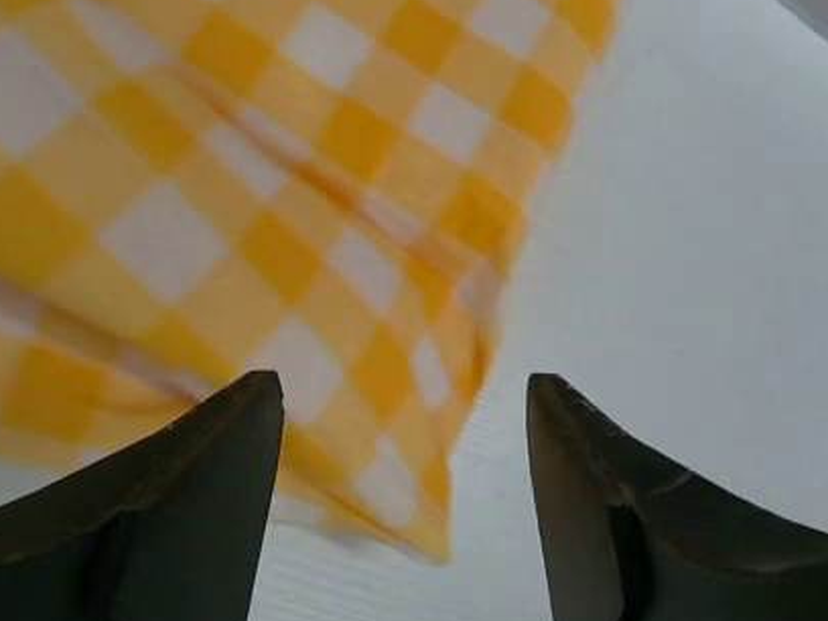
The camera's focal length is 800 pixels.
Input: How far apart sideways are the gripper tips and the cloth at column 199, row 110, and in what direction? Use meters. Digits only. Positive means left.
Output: 0.070
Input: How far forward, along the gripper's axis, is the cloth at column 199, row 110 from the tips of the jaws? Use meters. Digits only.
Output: 0.120
